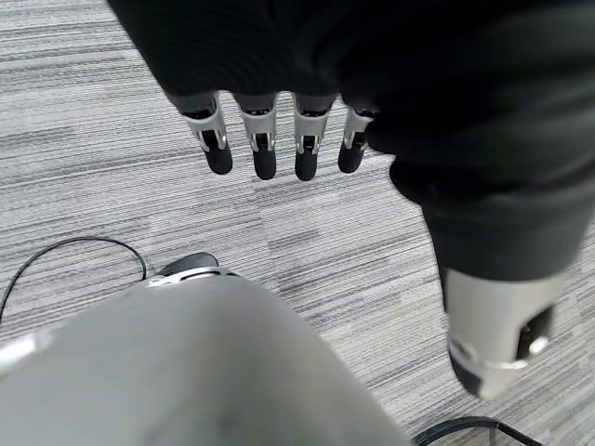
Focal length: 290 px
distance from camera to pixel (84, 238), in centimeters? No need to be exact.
52

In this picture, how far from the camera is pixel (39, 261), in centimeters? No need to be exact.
50

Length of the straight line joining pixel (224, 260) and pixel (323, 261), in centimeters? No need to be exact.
22

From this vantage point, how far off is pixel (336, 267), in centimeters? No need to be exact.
68

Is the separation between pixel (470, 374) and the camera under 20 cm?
yes

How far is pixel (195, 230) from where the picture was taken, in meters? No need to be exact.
0.59

